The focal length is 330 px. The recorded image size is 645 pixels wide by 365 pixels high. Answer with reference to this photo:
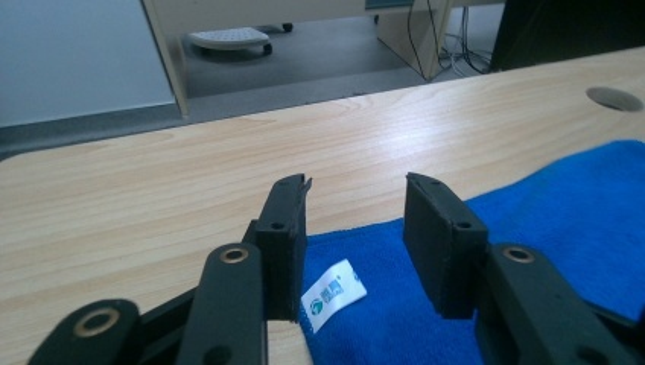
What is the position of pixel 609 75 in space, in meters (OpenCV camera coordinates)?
(0.322, -0.121, 0.369)

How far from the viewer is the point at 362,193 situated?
0.752ft

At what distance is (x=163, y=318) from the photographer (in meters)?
0.064

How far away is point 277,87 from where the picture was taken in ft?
4.969

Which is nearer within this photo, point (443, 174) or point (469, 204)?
point (469, 204)

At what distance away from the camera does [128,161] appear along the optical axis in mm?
249

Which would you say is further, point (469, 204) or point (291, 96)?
point (291, 96)

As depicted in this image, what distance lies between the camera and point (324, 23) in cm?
212.9

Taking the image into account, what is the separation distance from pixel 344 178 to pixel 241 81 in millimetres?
1448

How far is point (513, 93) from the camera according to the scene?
0.335 metres

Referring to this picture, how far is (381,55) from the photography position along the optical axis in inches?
70.48

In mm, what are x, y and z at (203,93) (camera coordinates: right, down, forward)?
(-536, -398, 1470)

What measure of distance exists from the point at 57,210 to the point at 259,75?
1.484 m

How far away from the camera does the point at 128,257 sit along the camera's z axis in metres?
0.189

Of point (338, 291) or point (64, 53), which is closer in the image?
point (338, 291)

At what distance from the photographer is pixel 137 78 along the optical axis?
3.878 feet

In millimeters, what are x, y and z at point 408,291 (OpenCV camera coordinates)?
(45, 57, 173)

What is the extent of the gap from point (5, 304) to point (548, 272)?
0.235 meters

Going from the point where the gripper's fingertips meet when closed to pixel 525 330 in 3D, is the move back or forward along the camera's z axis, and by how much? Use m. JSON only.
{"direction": "back", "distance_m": 0.061}

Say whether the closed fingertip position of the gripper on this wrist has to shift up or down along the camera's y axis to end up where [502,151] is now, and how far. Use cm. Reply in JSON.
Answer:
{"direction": "up", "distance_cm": 3.3}

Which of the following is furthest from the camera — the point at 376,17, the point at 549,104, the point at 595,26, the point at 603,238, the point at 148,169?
the point at 376,17

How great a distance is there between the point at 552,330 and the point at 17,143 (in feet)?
5.115

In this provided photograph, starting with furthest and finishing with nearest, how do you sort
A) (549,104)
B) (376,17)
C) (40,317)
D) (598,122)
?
(376,17)
(549,104)
(598,122)
(40,317)

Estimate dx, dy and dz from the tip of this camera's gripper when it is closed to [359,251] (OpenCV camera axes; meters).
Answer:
(0.012, 0.033, 0.078)

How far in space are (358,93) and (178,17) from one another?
30.33 inches

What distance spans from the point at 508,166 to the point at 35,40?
1347 millimetres

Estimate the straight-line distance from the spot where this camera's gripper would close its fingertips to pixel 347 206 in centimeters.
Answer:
10.8
